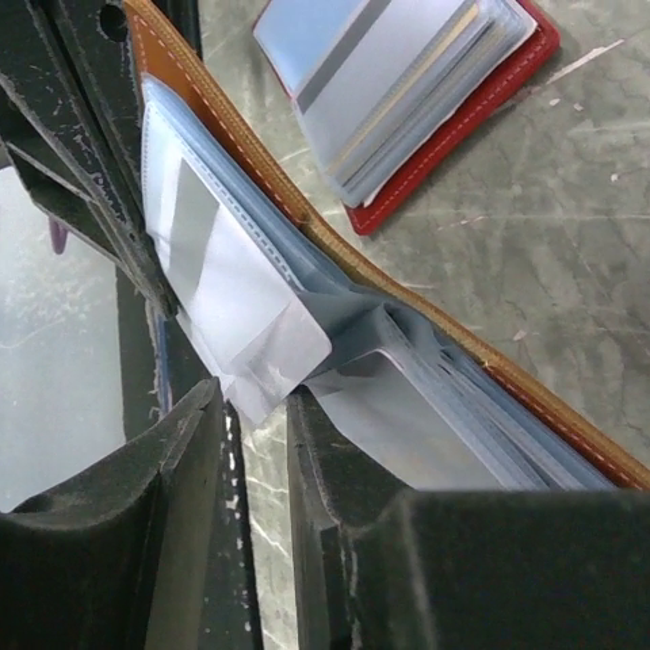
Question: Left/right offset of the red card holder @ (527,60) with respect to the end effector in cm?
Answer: 9.3 right

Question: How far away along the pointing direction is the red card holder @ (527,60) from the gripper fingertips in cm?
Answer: 11.8

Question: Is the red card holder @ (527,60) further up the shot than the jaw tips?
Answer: yes

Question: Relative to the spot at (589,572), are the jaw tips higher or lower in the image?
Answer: higher

